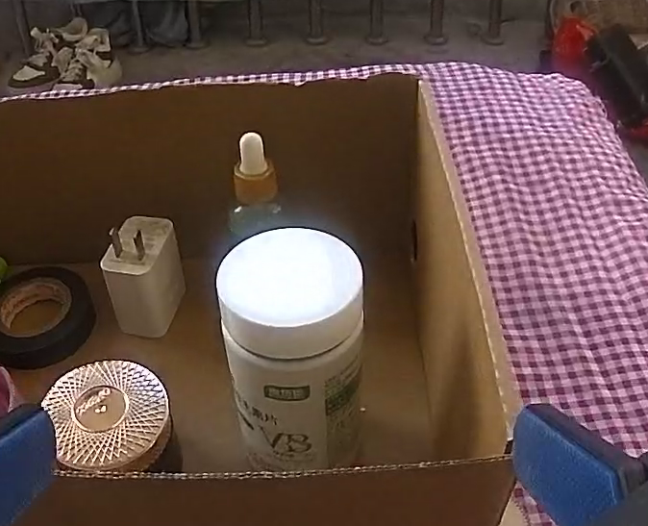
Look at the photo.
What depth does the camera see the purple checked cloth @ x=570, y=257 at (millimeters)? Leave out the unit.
392

